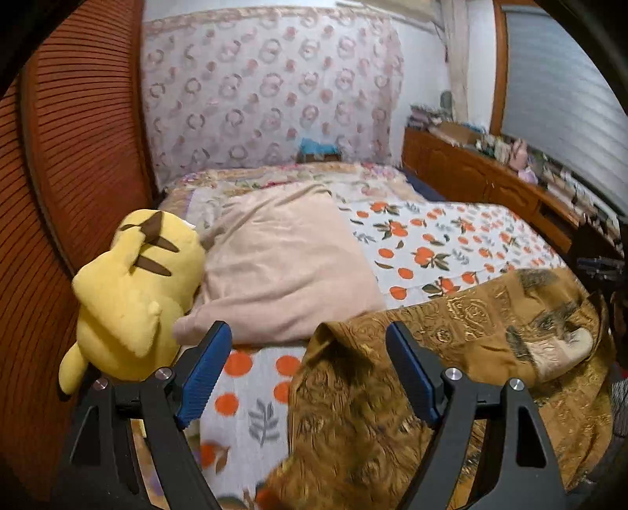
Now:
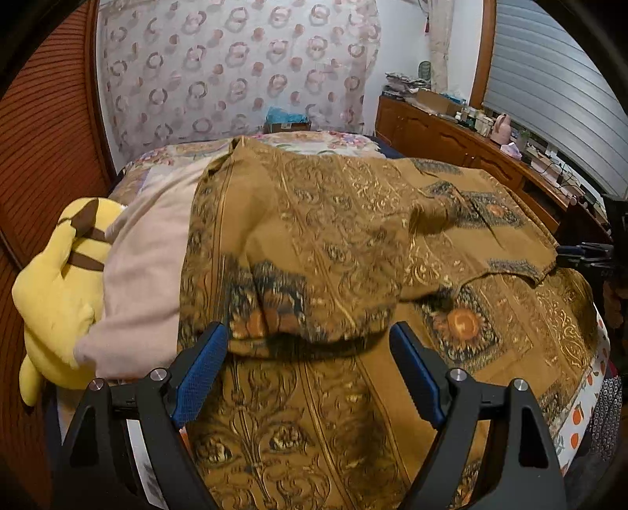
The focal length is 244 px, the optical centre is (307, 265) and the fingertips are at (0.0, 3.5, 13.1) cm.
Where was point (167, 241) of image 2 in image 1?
[268, 246]
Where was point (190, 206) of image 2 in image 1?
[284, 222]
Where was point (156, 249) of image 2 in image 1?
[260, 251]
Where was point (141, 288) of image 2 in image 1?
[250, 278]
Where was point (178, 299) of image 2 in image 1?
[289, 286]
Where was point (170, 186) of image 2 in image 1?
[262, 205]
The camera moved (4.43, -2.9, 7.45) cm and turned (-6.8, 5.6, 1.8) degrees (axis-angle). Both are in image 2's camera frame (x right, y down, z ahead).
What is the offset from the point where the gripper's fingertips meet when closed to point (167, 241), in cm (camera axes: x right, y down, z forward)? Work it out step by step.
Same point in image 1: (268, 246)
Lens distortion: too large to triangulate
Depth: about 16.5 cm
Right of the camera: about -10.8 cm
Down from the camera: about -1.8 cm
From the fingertips = (right, down, depth) - fingertips = (-10.8, -1.8, 16.5) - (0.0, 3.5, 13.1) = (-10.8, -5.3, 3.4) cm
Between the fingers? no
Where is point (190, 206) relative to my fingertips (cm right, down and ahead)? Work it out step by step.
Same point in image 1: (284, 222)
Lens distortion: too large to triangulate
Depth: about 18.5 cm
Right of the camera: about -9.9 cm
Down from the camera: about -4.9 cm
From the fingertips = (right, down, depth) - fingertips = (-9.9, -4.9, 18.5) - (0.0, 3.5, 13.1) = (-9.9, -8.4, 5.4) cm
Between the fingers? no
